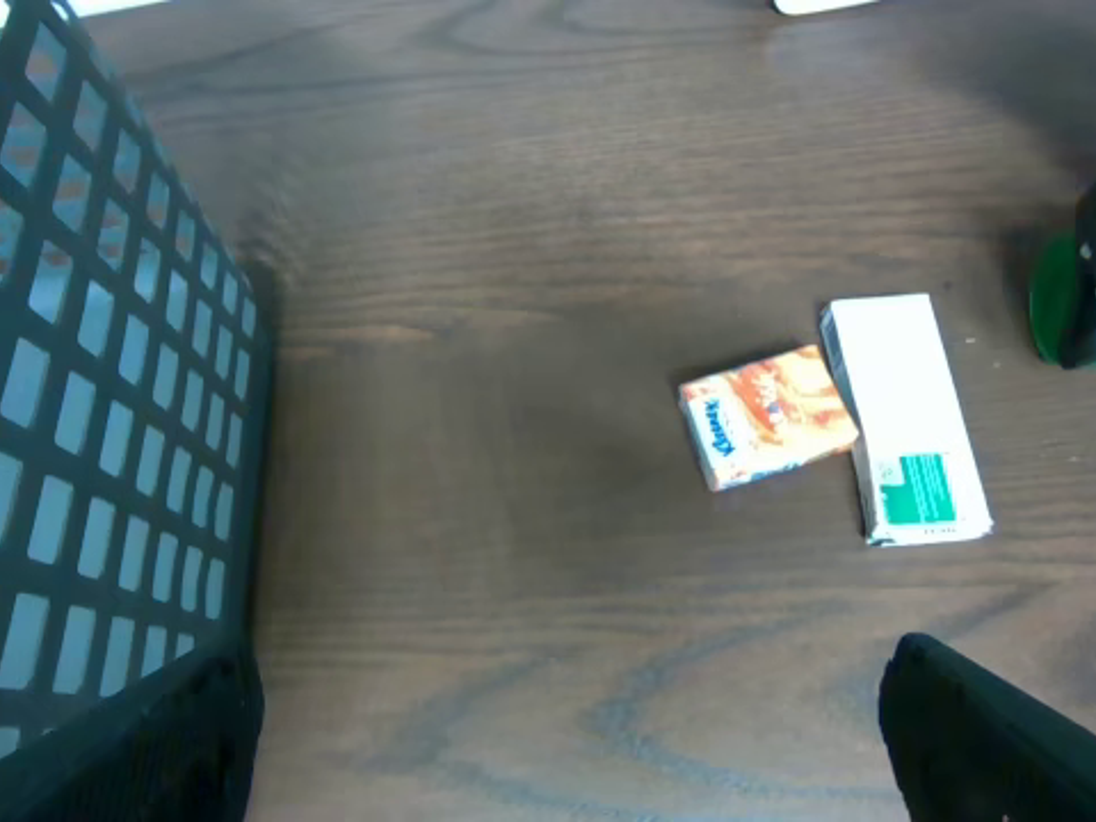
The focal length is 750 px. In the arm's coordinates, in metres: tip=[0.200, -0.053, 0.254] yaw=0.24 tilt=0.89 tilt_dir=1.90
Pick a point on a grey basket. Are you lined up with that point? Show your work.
Grey basket: at (53, 345)
Where the gripper would land if lowered straight down: (625, 730)
Error right in the image ~ -0.177 m
Error up in the image ~ 0.107 m
Image right, in the arm's axes = (cos(yaw), sin(yaw)) = (cos(0.24), sin(0.24)) = (0.971, 0.238)
Image up, in the arm's axes = (-sin(yaw), cos(yaw)) = (-0.238, 0.971)
Move = error right * image right + error up * image up = -0.177 * (0.971, 0.238) + 0.107 * (-0.238, 0.971) = (-0.197, 0.062) m
Target = tip + move = (0.200, -0.053) + (-0.197, 0.062) = (0.003, 0.009) m
Length of the move = sqrt((-0.197)**2 + 0.062**2) = 0.207 m
Lined up (within 0.02 m)? 0.207 >= 0.02, so no
